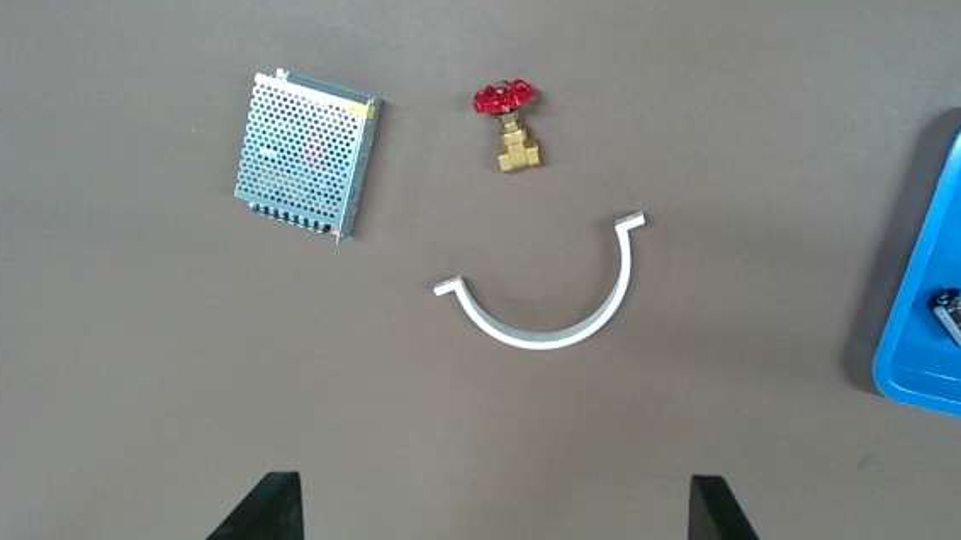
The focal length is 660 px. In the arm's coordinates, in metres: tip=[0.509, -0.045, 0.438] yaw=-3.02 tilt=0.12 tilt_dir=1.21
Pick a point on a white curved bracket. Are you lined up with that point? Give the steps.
White curved bracket: pixel (537, 340)
Going straight down, the gripper lands at: (552, 237)
Offset right in the picture ≈ -0.015 m
Offset up in the picture ≈ -0.094 m
Picture right, in the arm's axes = (cos(yaw), sin(yaw)) = (cos(-3.02), sin(-3.02)) = (-0.993, -0.121)
Picture up, in the arm's axes = (-sin(yaw), cos(yaw)) = (0.121, -0.993)
Move = offset right * picture right + offset up * picture up = -0.015 * (-0.993, -0.121) + (-0.094) * (0.121, -0.993) = (0.004, 0.095) m
Target = tip + move = (0.509, -0.045) + (0.004, 0.095) = (0.513, 0.050) m
Distance to move = sqrt(0.004^2 + 0.095^2) = 0.095 m
Lined up (within 0.02 m)? 0.095 >= 0.02, so no
